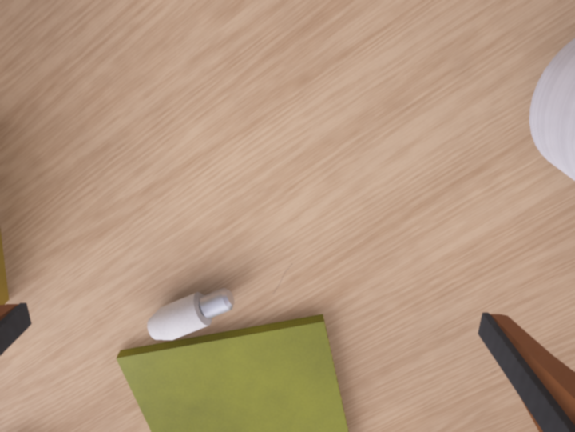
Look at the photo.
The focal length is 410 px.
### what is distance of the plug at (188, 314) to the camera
7.0 inches.

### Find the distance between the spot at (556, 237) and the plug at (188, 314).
6.4 inches.

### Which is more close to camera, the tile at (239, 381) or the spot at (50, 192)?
The spot at (50, 192).

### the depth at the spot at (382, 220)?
7.0 inches.

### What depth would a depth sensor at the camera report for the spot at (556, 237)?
7.1 inches.

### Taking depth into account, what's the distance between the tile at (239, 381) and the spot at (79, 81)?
6.0 inches.

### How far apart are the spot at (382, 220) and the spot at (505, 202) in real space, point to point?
2.0 inches.

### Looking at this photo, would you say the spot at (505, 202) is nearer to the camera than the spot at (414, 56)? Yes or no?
No.

